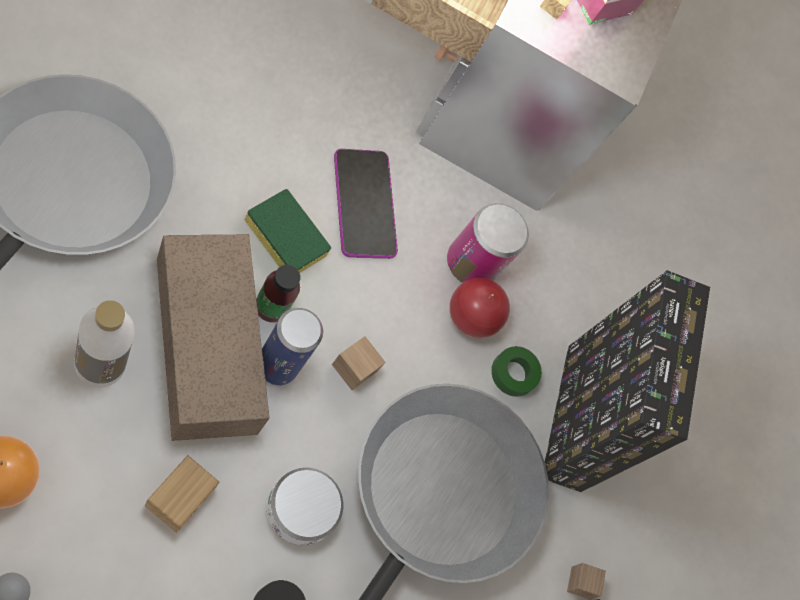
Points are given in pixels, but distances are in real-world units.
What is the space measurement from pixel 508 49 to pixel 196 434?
57.5 centimetres

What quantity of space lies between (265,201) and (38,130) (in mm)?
290

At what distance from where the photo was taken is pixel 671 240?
1.672 metres

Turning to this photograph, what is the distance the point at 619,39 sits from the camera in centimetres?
139.5

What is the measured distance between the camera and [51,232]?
1.403 metres

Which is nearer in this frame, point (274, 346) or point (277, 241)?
point (274, 346)

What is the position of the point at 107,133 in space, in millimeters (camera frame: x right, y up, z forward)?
(-366, 208, 1471)

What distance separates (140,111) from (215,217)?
159 mm

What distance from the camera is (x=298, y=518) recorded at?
133.5 cm

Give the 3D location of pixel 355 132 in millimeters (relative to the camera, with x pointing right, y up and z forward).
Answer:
(-60, 226, 1582)

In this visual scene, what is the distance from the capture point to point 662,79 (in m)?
1.775

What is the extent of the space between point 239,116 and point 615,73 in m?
0.491

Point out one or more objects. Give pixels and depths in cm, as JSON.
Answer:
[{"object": "phone", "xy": [365, 204], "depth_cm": 153.8}, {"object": "cube", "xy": [586, 581], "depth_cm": 141.3}]

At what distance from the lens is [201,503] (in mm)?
1316

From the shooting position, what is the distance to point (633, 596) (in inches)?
57.43

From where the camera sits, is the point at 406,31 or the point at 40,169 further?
the point at 406,31

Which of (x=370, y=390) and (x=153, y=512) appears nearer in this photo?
(x=153, y=512)

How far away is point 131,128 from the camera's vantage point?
1473 mm
